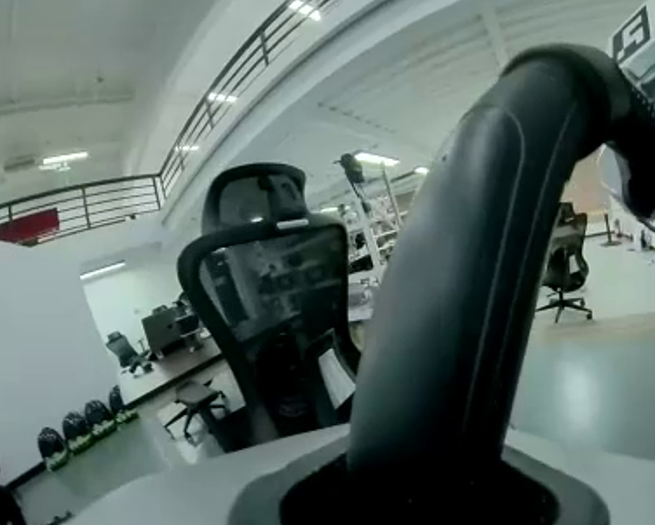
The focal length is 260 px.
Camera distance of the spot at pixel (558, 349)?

~121.7 centimeters

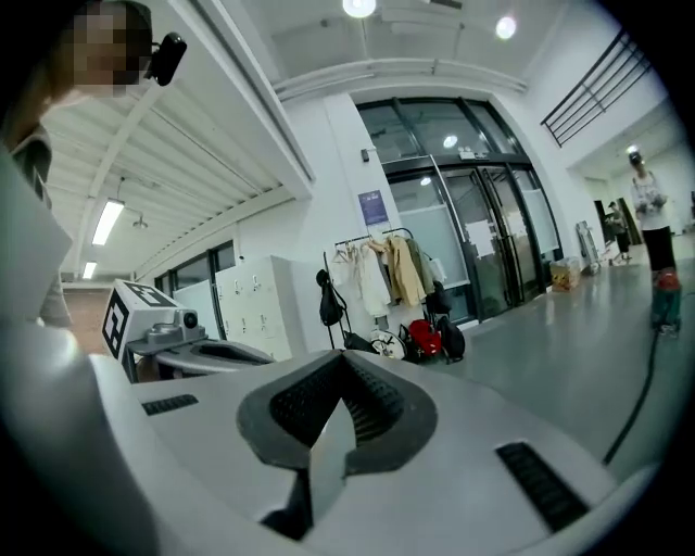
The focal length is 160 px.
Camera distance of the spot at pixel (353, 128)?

~215.5 centimeters

